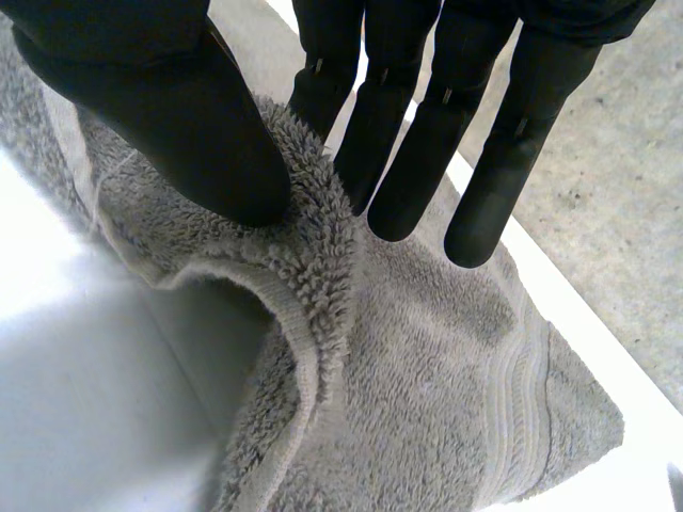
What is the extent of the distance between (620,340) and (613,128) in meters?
0.27

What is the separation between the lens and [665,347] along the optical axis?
507 millimetres

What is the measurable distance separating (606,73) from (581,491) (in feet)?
1.57

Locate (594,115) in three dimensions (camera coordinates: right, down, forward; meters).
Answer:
(0.318, -0.169, 0.515)

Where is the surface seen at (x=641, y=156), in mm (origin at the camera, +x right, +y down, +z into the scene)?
(360, -114, 493)

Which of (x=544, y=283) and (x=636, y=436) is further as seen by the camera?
(x=544, y=283)

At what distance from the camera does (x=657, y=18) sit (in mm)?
468

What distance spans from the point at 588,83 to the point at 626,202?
153 mm

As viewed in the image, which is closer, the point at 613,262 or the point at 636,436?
the point at 636,436

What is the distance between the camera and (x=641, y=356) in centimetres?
52.1

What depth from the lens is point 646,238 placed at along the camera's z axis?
1.648ft

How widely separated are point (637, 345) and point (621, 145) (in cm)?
24.9

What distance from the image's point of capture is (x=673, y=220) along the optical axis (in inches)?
19.07

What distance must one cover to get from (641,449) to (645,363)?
0.23 meters

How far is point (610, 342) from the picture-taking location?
50.4cm

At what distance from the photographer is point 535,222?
57.0cm

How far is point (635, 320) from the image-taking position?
521 millimetres

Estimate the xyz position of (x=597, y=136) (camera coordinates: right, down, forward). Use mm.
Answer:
(321, -144, 516)

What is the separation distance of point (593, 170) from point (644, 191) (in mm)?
60

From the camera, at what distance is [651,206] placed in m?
0.49
